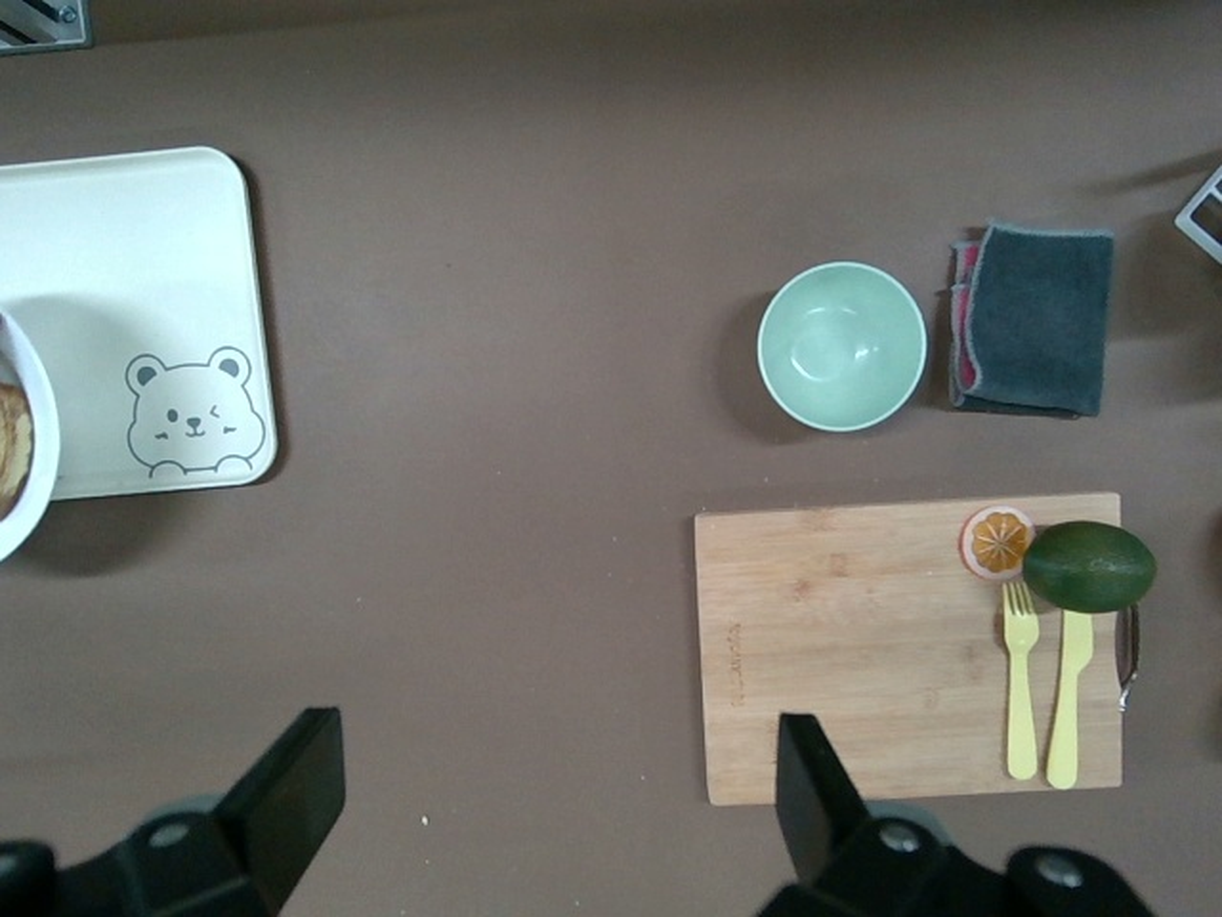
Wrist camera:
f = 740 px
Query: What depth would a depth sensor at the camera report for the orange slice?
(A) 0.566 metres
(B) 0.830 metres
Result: A
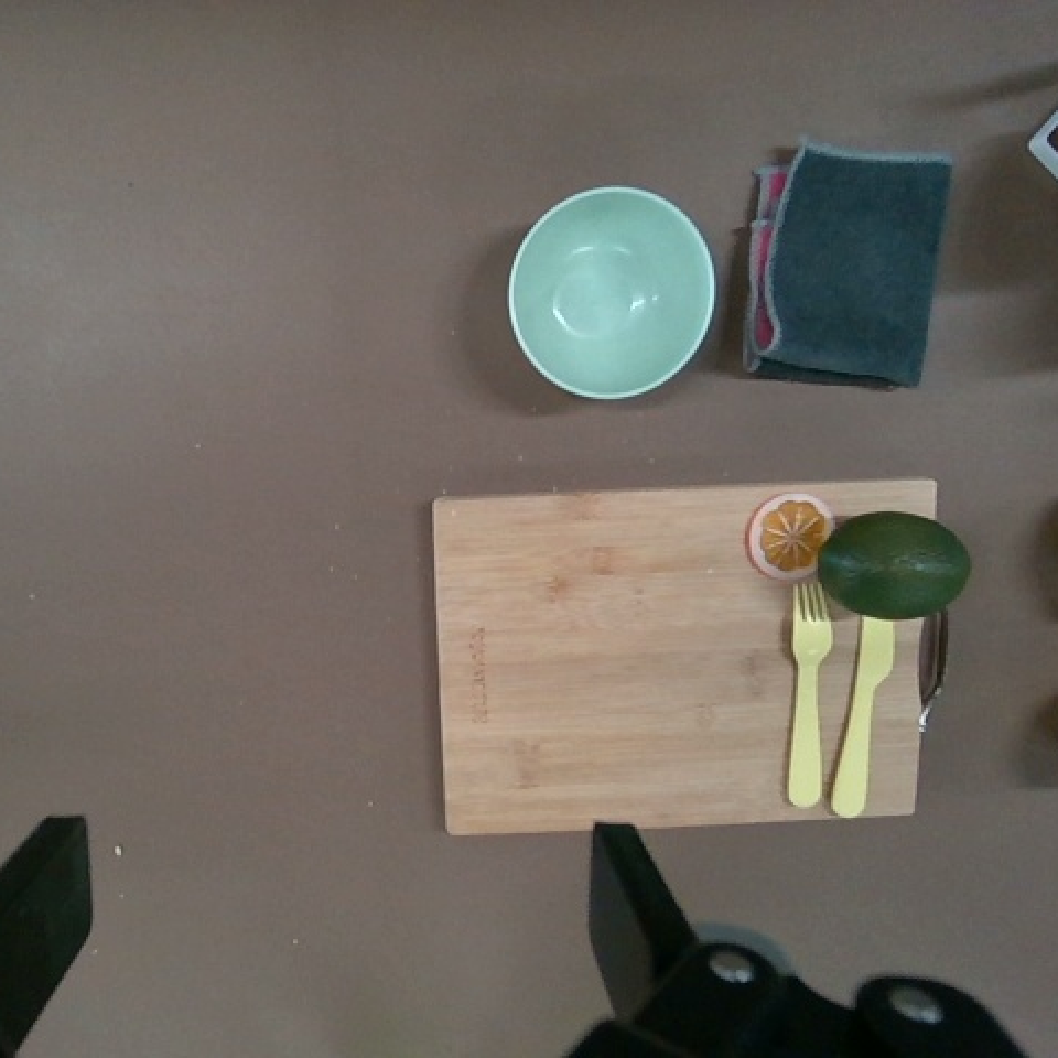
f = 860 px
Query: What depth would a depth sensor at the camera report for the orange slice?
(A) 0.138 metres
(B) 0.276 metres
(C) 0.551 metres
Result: C
